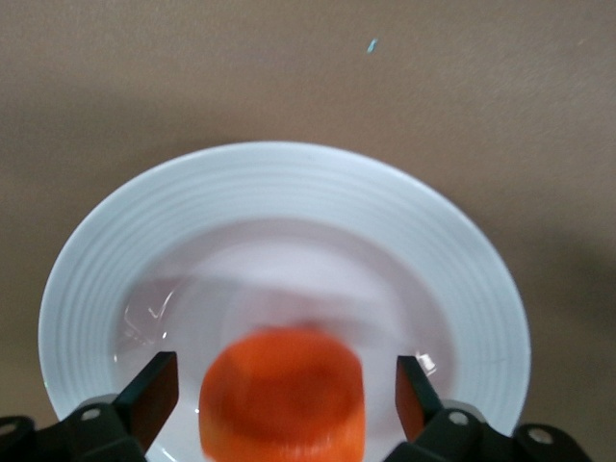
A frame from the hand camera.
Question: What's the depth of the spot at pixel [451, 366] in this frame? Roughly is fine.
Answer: Measured from the camera, the spot at pixel [451, 366] is 7 in away.

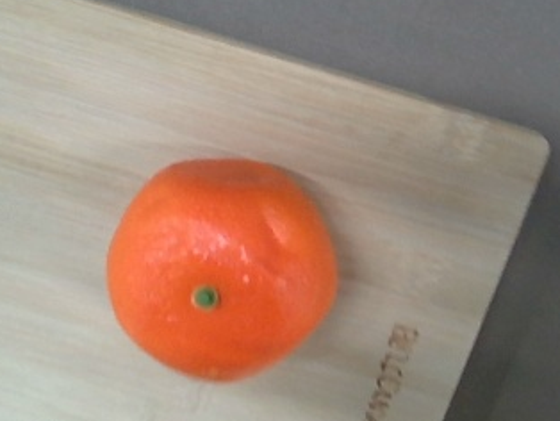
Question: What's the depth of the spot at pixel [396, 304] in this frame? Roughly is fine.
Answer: Measured from the camera, the spot at pixel [396, 304] is 10 in away.

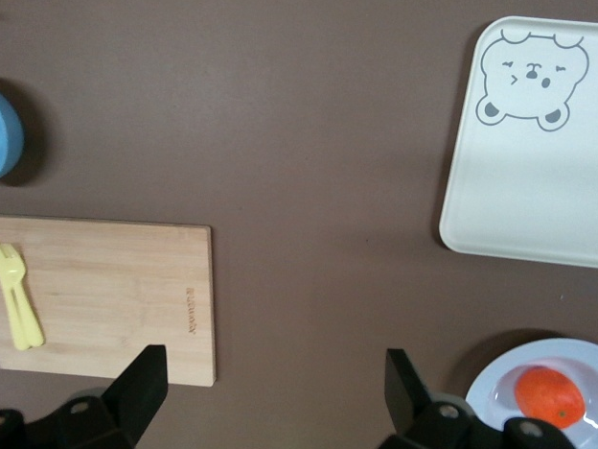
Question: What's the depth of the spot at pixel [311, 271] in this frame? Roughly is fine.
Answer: Measured from the camera, the spot at pixel [311, 271] is 19 in away.

